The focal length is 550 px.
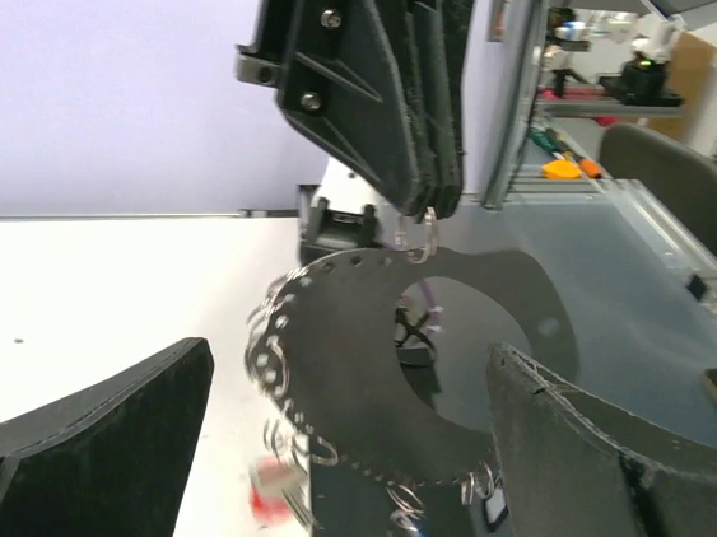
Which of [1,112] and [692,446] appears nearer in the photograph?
[692,446]

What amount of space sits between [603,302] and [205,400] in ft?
2.145

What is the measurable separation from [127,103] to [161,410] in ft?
2.467

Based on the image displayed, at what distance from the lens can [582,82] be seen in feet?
4.609

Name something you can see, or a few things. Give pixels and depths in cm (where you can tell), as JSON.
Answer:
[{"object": "red tag", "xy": [271, 491], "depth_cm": 46.0}, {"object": "keyring", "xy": [363, 359]}]

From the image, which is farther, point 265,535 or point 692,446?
point 265,535

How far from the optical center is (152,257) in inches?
28.33

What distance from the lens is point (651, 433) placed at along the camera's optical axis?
83mm

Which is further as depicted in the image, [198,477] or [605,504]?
[198,477]

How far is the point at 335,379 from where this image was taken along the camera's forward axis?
0.162m

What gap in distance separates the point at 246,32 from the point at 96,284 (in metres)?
0.372

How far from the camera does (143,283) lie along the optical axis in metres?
0.677

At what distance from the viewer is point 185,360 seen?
0.127m

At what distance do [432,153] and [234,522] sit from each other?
383 millimetres

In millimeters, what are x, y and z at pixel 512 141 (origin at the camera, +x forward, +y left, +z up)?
(801, -223, 183)

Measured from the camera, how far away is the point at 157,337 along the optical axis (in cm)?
60.4

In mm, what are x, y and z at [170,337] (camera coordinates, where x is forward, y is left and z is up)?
(605, 207, -77)

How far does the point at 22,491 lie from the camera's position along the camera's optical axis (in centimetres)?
6.8
